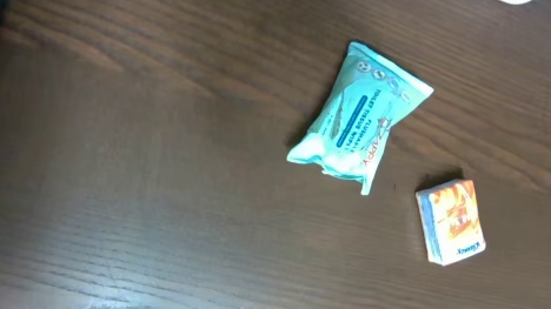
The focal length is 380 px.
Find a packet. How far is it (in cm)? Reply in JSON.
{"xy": [377, 95], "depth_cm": 32.4}
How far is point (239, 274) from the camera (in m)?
0.335
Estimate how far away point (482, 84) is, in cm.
40.4
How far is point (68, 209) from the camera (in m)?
0.292
